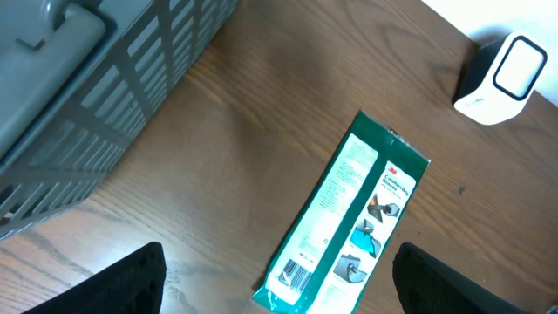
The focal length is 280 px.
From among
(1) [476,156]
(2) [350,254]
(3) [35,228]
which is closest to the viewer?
(3) [35,228]

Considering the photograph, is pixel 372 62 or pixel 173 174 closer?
pixel 173 174

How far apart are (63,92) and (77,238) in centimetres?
29.7

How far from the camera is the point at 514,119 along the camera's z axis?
0.522 metres

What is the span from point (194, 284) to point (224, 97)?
0.239m

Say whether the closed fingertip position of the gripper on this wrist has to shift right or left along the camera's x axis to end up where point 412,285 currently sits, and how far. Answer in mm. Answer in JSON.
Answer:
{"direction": "right", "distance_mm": 40}

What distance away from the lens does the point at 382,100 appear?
446 mm

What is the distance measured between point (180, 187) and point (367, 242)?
0.862 ft

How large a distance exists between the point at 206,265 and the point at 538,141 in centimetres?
63.1

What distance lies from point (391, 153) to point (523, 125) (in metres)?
0.310

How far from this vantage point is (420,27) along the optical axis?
0.485 metres

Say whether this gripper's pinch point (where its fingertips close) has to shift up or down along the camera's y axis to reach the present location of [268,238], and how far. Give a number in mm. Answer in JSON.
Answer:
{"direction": "down", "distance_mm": 73}

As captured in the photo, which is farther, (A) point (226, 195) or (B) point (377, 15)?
(B) point (377, 15)

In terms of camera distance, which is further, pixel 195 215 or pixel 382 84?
pixel 382 84

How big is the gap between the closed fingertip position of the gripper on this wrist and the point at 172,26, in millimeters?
162

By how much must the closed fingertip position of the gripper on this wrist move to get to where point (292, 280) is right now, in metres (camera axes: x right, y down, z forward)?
(0.016, 0.122, 0.263)

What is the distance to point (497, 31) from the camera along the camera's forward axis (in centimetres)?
48.2

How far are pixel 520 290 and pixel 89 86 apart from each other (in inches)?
26.05

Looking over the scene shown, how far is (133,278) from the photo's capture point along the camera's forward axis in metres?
0.076

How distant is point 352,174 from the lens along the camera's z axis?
0.402 m

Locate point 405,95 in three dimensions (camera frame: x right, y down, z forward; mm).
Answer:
(203, -101, 459)

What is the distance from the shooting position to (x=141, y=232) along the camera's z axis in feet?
1.089

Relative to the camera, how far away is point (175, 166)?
350 millimetres

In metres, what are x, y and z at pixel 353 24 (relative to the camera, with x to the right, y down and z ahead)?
(0.115, -0.211, 0.447)

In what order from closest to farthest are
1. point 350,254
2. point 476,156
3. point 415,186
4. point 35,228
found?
point 35,228, point 350,254, point 415,186, point 476,156

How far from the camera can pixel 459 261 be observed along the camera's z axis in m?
0.451

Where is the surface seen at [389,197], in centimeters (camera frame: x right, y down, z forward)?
(15.8, 5.8, 41.4)
